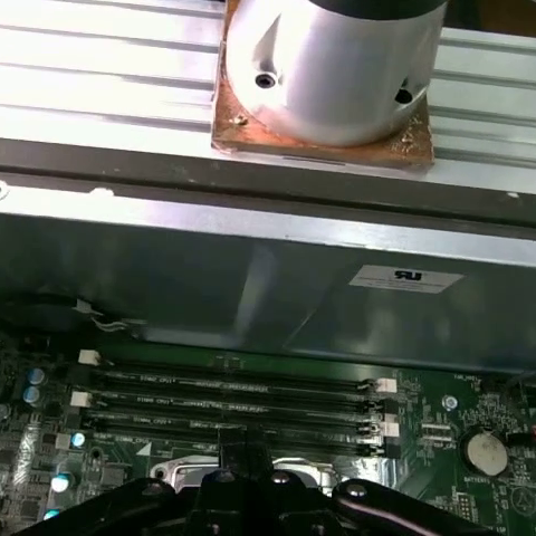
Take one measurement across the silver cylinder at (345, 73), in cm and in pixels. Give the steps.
Real size ~ 13.9 cm
Edge pixels: (227, 73), (431, 73)
Apparent size = 431 - 227 = 204 px
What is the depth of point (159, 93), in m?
0.331
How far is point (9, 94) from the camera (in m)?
0.325
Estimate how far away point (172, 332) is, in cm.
22.7
